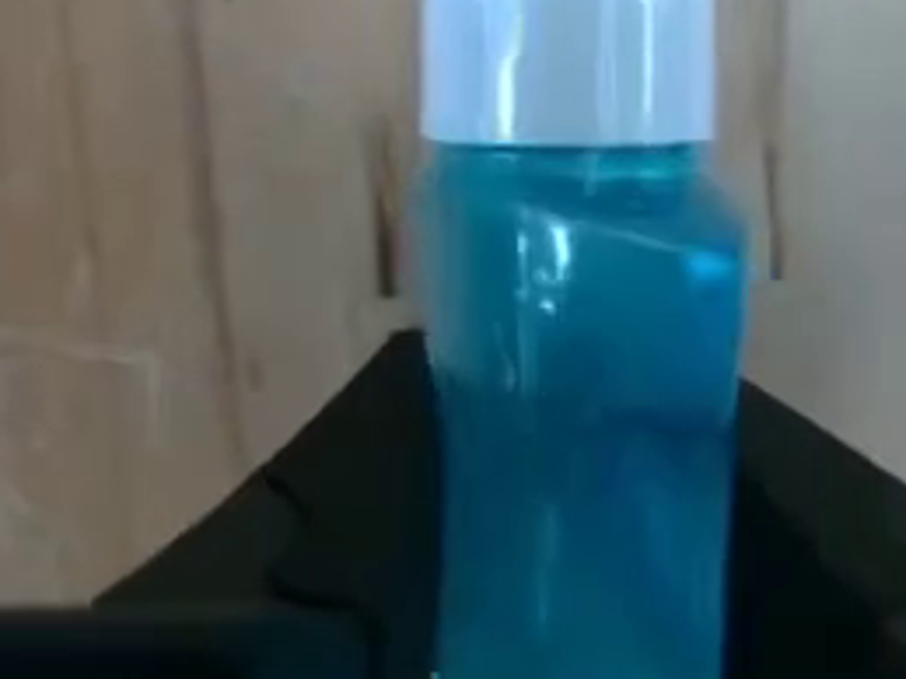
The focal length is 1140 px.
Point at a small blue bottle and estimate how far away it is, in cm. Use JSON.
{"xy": [575, 358], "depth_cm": 8.4}
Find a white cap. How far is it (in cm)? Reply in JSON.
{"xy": [568, 1], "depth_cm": 8.8}
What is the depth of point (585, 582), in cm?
8.5
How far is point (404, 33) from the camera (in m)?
0.102
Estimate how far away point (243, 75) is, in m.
0.103
